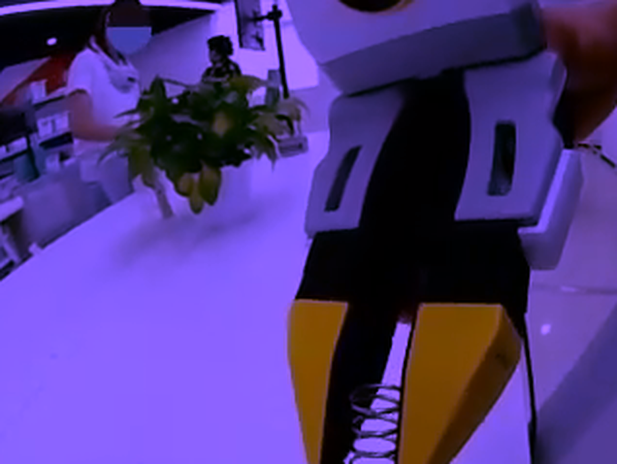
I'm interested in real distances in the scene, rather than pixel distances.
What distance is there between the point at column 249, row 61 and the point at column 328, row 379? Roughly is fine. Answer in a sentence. As the crow flies, the point at column 249, row 61 to the point at column 328, row 379 is 602 centimetres.
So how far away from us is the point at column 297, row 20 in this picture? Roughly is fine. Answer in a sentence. In camera coordinates, the point at column 297, row 20 has a depth of 13 centimetres.
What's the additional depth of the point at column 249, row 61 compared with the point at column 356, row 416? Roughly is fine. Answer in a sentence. The distance from the camera to the point at column 249, row 61 exceeds that to the point at column 356, row 416 by 541 centimetres.
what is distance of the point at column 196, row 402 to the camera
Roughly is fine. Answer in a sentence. In camera coordinates, the point at column 196, row 402 has a depth of 37 centimetres.
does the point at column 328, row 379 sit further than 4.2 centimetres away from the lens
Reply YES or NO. YES
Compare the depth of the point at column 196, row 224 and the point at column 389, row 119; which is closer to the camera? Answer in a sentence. Comparing the point at column 196, row 224 with the point at column 389, row 119, the nearer to the camera is the point at column 389, row 119.
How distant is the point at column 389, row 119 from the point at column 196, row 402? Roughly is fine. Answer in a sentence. The real-world distance between the point at column 196, row 402 and the point at column 389, row 119 is approximately 34 centimetres.
